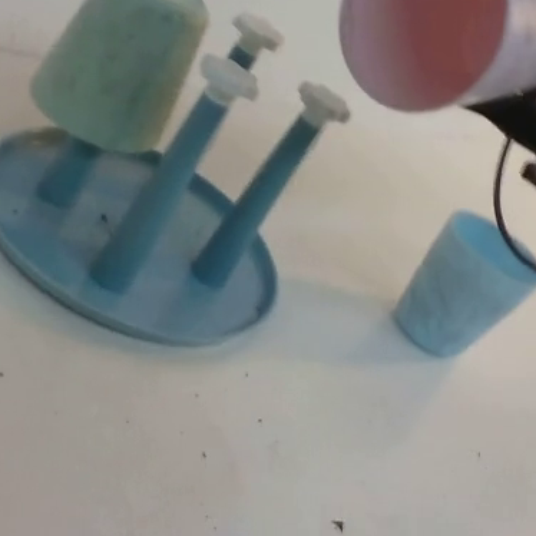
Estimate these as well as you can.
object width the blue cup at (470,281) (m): 0.07
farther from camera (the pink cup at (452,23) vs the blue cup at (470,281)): blue cup
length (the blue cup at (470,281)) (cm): 10
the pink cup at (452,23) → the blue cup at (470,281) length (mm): 288
